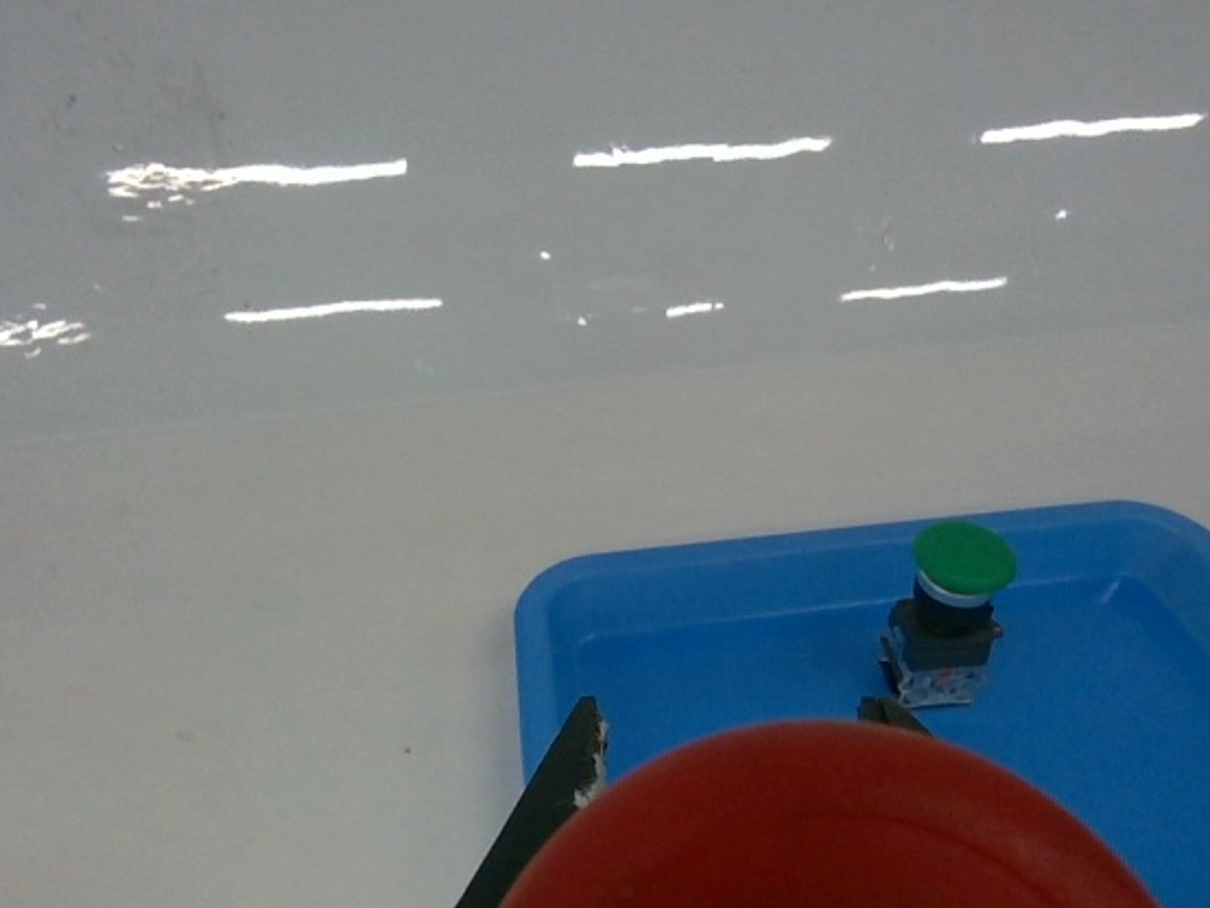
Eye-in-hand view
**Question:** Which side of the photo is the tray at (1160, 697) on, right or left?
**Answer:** Right.

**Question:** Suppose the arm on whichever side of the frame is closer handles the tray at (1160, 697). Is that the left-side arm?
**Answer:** No.

